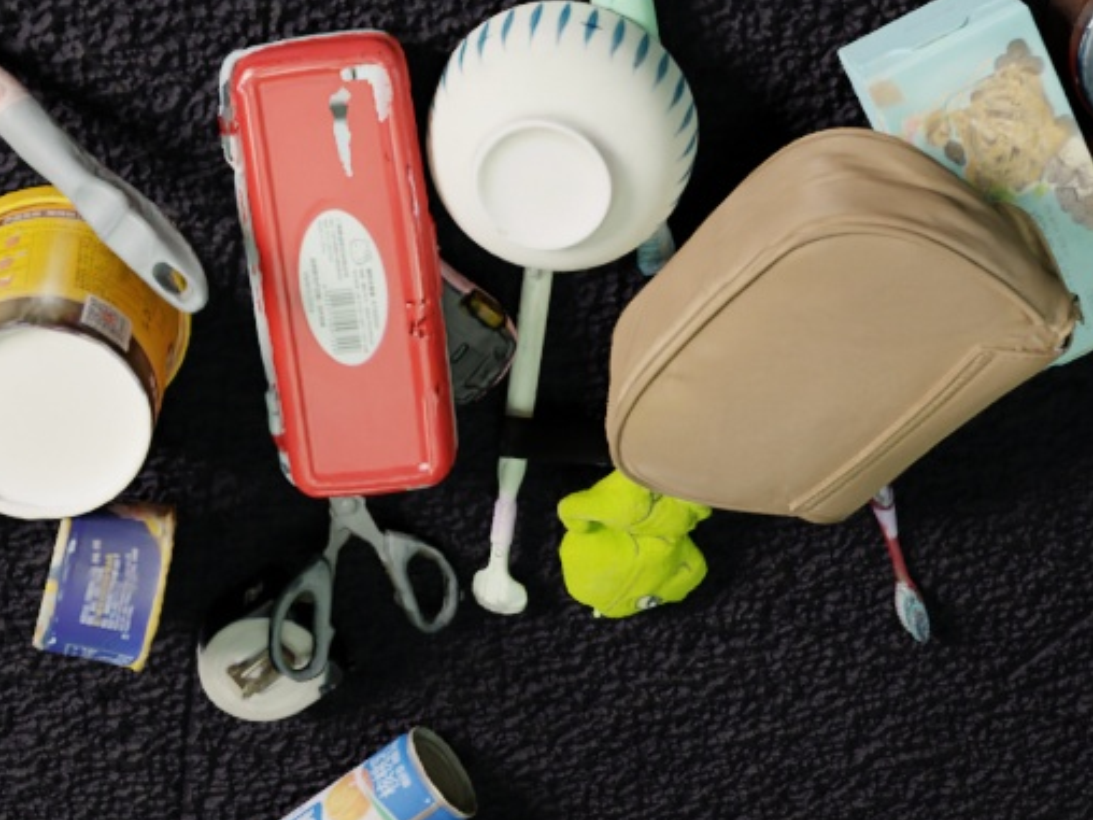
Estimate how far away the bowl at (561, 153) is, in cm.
83.3
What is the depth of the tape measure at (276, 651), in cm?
97.2
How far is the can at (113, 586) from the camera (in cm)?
88.6
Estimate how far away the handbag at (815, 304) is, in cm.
85.5
